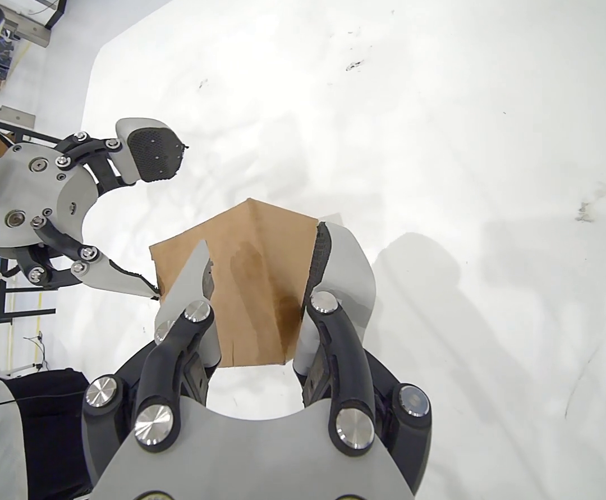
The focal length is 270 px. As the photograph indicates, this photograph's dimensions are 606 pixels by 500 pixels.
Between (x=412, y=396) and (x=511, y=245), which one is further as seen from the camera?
(x=511, y=245)

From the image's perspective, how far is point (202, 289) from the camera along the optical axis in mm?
94

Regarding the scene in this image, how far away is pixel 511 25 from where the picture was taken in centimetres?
14.2

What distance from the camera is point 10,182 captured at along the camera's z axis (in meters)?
0.132

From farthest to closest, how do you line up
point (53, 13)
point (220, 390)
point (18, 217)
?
point (53, 13), point (220, 390), point (18, 217)

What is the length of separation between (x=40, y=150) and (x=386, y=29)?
247 mm

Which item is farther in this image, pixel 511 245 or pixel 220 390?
pixel 220 390

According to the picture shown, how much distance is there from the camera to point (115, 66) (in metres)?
0.380

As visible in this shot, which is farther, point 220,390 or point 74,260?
point 220,390

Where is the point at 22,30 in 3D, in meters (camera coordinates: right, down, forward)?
(-3.165, -2.518, 2.260)

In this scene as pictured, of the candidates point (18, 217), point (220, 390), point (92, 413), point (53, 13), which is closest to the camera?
point (92, 413)

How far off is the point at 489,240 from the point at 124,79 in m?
0.505

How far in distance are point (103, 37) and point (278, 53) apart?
106.10 inches

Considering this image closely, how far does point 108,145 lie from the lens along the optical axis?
15.4 centimetres

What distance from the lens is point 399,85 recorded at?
0.173 metres

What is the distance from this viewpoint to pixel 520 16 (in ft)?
0.458

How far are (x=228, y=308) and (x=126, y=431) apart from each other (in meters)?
0.067

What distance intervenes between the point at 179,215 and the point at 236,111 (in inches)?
5.03

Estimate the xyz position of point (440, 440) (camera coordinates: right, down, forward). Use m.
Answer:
(0.078, 0.108, 0.156)

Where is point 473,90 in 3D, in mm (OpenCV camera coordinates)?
(97, -90, 153)

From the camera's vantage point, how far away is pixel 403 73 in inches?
6.75

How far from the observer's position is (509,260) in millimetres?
144

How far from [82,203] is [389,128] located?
217 mm
